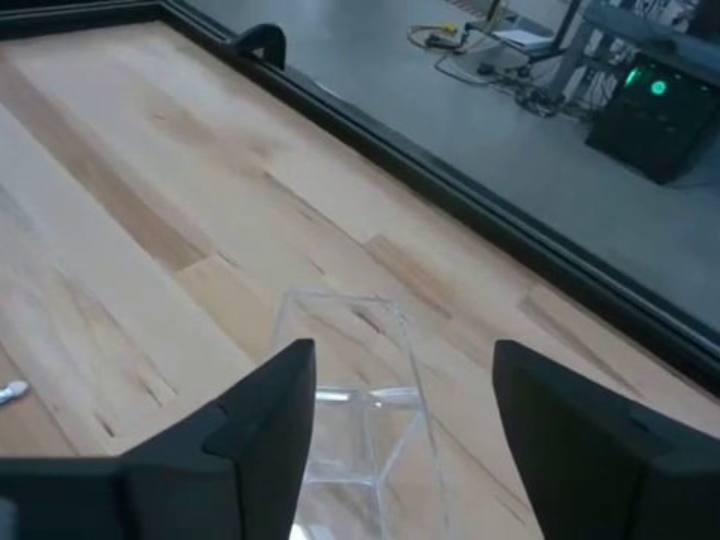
The camera is separated from the cup at (345, 393) by 28.4 cm.
The straight-line distance between the cup at (345, 393) and the surface at (695, 240) is 232.0 cm.
In camera coordinates, the surface at (426, 71) has a depth of 279.7 cm.
The depth of the surface at (50, 306) is 28.6 cm.
